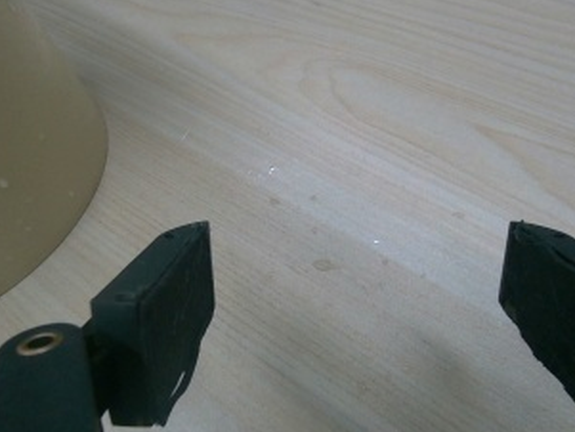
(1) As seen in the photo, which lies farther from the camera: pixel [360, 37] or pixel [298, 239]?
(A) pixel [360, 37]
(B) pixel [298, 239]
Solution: A
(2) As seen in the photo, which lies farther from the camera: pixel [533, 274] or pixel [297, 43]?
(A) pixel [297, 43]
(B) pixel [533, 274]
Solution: A
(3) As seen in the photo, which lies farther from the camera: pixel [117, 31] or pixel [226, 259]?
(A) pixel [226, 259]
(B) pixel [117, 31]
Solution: B
